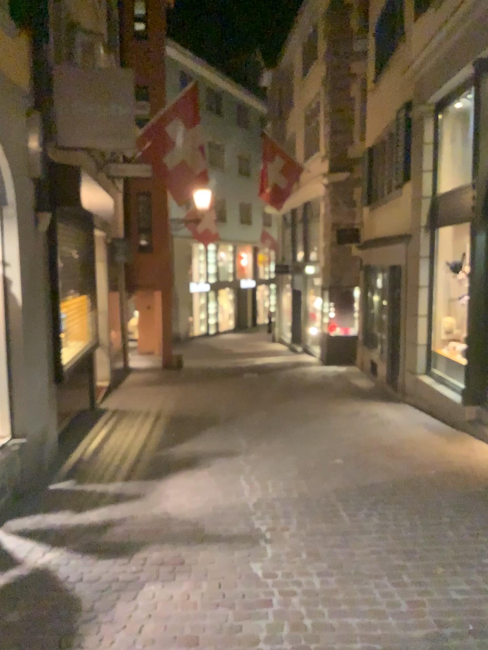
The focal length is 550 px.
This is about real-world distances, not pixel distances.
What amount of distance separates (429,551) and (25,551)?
2.59 meters

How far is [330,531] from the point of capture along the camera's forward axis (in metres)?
3.87

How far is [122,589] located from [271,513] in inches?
56.8

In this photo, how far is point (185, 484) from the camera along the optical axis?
15.8 ft

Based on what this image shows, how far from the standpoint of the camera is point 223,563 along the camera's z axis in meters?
3.37

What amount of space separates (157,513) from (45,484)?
1182 mm

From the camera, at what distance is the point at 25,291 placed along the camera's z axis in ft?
15.8

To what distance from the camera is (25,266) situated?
15.8ft

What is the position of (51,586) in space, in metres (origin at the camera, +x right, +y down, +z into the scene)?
(-1.08, 1.51, 3.09)

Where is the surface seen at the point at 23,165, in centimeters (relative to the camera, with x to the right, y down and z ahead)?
(-194, -135, 484)

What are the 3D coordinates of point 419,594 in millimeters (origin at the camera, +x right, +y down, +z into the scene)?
(974, 1527, 3031)

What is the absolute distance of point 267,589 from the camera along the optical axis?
307 centimetres

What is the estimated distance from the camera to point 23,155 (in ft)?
15.9

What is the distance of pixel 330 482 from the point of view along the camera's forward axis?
488cm

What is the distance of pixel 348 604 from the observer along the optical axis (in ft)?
9.59
